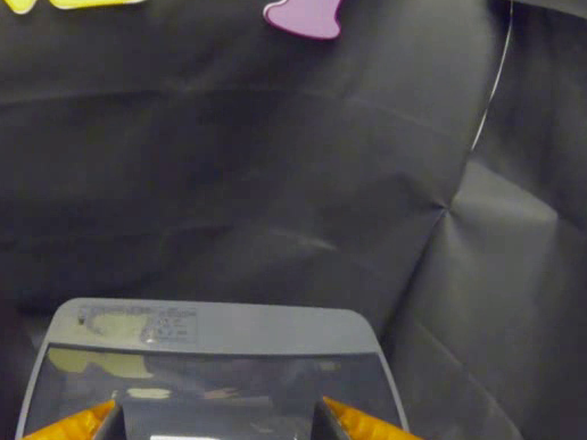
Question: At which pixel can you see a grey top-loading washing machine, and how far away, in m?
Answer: (201,325), 0.308 m

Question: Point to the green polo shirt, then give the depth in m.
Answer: I can't spot any green polo shirt.

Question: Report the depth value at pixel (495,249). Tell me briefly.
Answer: Estimated at 0.580 m.

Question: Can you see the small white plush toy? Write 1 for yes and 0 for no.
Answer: 0

